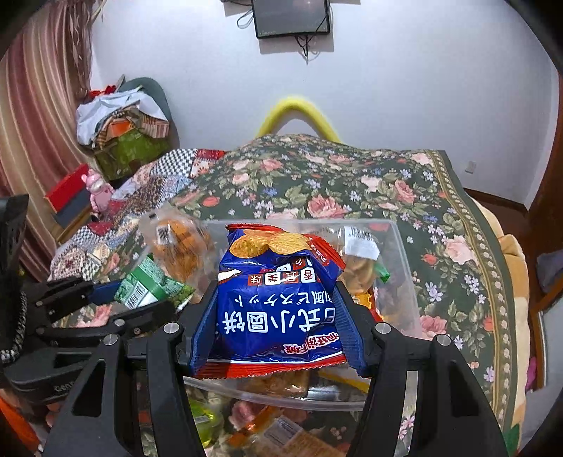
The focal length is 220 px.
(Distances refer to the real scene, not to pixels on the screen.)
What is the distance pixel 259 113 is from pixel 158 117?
681 mm

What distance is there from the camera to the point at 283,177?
0.361m

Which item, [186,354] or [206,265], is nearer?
[186,354]

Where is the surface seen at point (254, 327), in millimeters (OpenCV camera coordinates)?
(-9, 42, 92)

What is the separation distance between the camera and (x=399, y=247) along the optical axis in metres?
0.161

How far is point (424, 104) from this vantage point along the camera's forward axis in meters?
0.880

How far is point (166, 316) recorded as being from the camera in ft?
0.446

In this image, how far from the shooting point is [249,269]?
0.358ft

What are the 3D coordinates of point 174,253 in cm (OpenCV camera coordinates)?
(-8.7, 1.8, 17.6)

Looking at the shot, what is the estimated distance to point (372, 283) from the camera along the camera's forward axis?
6.35 inches

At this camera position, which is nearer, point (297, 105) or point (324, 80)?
point (324, 80)

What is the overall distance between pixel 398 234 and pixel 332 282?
0.348 feet

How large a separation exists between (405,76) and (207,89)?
122.0 cm

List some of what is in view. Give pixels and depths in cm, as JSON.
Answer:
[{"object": "blue cracker bag", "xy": [278, 291], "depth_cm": 9.7}]

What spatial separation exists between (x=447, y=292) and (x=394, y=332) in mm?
194

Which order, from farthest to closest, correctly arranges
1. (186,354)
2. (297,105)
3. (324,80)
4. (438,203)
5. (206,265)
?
(297,105)
(324,80)
(438,203)
(206,265)
(186,354)

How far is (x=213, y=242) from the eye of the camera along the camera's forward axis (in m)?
0.229

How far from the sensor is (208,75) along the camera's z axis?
1073mm
